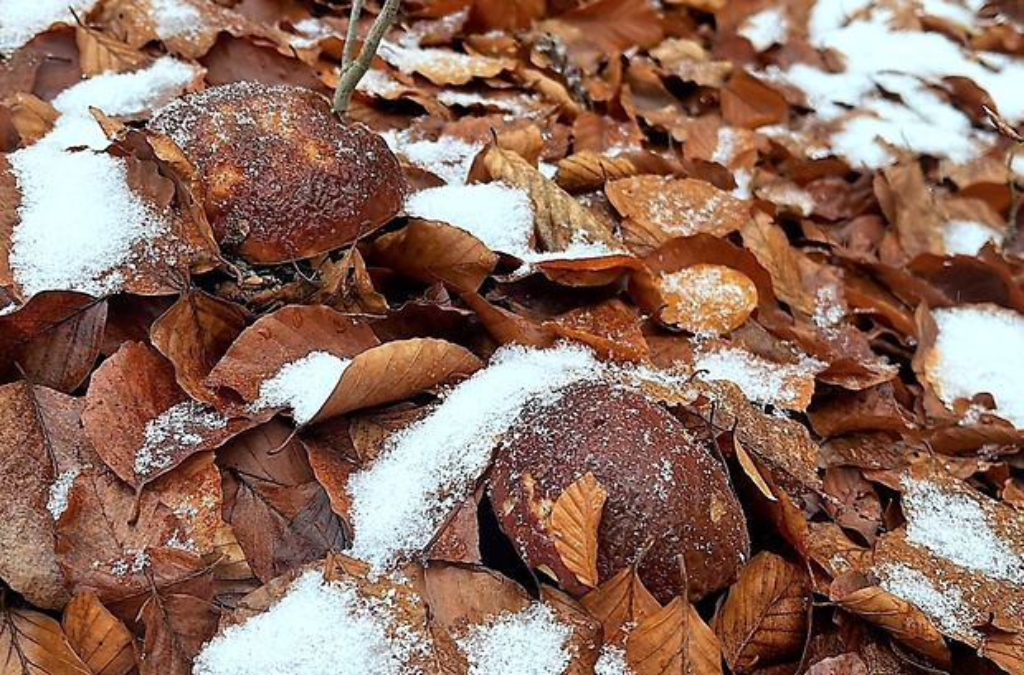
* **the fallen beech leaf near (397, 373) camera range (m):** 0.546
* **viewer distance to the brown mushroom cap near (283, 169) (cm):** 57.4
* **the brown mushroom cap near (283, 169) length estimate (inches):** 3.9
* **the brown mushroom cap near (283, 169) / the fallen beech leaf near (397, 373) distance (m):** 0.095
